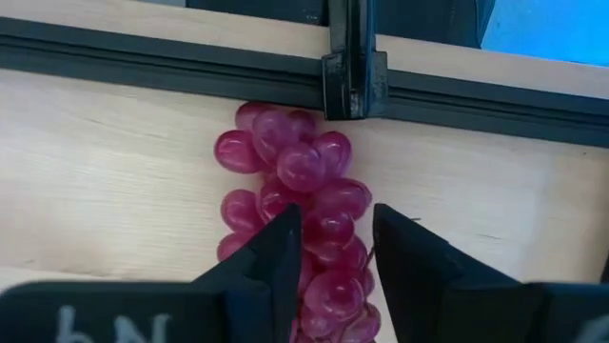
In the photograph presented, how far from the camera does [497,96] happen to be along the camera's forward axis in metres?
0.13

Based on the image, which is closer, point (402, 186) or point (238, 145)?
point (238, 145)

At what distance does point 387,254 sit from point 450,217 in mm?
82

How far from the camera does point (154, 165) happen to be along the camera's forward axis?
0.15 meters

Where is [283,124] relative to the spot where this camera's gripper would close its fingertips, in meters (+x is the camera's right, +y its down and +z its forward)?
(-0.019, -0.036, 0.010)

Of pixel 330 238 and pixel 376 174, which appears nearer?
pixel 330 238

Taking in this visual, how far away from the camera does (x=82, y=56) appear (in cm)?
12.9

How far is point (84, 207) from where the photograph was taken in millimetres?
154

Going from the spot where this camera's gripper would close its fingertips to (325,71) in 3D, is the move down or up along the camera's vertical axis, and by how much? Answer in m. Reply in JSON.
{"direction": "up", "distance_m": 0.057}

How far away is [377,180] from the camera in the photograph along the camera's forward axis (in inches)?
5.84

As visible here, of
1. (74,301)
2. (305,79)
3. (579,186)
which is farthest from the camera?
(579,186)

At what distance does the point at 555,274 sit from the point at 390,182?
107mm

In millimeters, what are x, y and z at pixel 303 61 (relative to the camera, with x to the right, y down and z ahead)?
(0, -45, 127)

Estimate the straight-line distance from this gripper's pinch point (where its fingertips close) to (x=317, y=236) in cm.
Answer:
0.8

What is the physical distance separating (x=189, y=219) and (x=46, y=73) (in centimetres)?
9.0

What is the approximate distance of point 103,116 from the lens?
14.5cm

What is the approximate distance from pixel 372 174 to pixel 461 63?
0.06 metres

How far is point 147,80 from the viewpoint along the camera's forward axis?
13.1 cm

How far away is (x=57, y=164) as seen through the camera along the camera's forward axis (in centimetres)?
15.0

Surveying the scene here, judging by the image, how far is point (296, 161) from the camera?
11.0 centimetres

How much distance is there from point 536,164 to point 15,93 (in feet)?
0.82

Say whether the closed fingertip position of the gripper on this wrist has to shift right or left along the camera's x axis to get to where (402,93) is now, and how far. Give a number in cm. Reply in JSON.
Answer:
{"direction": "right", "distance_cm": 3.1}

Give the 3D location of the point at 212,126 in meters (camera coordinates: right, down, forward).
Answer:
(-0.044, -0.021, 0.146)

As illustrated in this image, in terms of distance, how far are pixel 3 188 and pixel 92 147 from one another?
5.1 cm

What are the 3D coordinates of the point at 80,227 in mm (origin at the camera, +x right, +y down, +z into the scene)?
(-115, 29, 156)

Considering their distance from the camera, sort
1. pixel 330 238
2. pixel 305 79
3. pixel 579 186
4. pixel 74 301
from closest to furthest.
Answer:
pixel 74 301 < pixel 330 238 < pixel 305 79 < pixel 579 186
